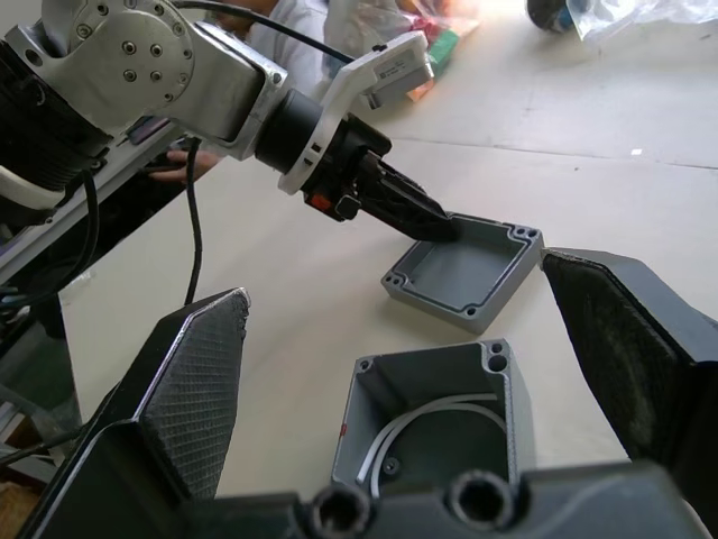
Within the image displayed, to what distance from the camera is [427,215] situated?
0.990ft

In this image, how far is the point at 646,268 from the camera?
0.251 feet

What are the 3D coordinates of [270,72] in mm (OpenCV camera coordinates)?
(-48, -106, 238)

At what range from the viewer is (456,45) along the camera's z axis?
0.548 metres

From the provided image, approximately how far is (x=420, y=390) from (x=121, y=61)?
0.713 feet

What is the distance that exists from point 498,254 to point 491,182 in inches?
2.81

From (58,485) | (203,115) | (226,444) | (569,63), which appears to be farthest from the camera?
(569,63)

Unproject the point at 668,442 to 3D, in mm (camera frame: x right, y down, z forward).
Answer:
(45, 26, 63)

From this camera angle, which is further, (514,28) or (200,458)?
(514,28)

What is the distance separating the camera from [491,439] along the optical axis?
0.211m

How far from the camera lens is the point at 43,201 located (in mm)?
223

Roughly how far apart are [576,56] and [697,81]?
121mm

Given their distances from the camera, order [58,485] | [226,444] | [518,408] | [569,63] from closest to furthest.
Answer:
[58,485] < [226,444] < [518,408] < [569,63]

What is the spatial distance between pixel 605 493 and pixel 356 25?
557 mm

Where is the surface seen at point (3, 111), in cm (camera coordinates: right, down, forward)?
(-16.2, -7.1, 19.7)

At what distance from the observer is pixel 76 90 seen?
0.203m

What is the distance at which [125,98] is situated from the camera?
8.33 inches

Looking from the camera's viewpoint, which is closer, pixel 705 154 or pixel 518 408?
pixel 518 408

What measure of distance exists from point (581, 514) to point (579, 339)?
1.89 inches

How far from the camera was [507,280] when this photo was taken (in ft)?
0.849

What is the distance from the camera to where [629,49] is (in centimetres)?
37.1

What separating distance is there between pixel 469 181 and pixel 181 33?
22.4cm

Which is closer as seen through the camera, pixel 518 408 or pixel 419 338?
pixel 518 408
